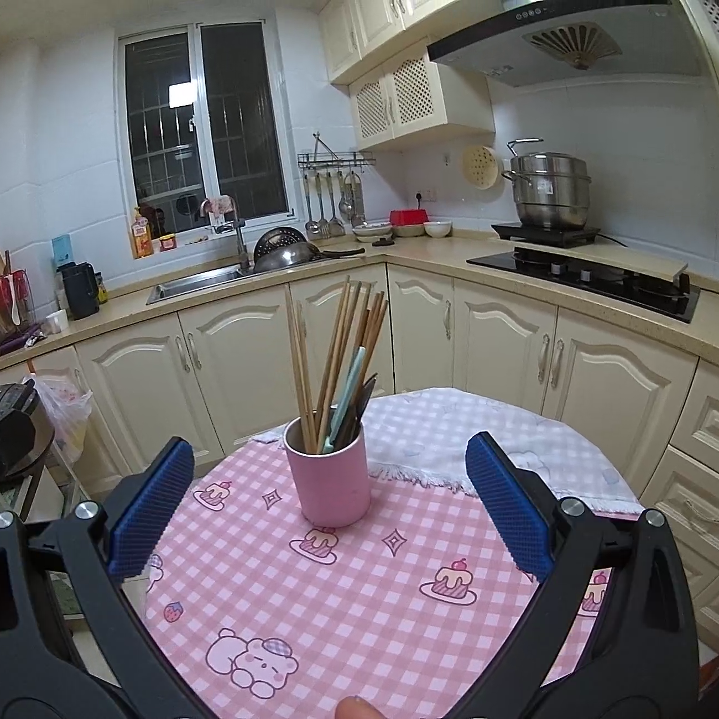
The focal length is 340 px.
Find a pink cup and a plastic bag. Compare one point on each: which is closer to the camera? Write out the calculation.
Pink cup: at (332, 483), depth ≈ 30.9 cm
Plastic bag: at (68, 405), depth ≈ 91.5 cm
Comparison: 30.9 < 91.5
Closer: pink cup
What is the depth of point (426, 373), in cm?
137.2
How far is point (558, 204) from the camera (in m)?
0.817
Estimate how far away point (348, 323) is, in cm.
37.8
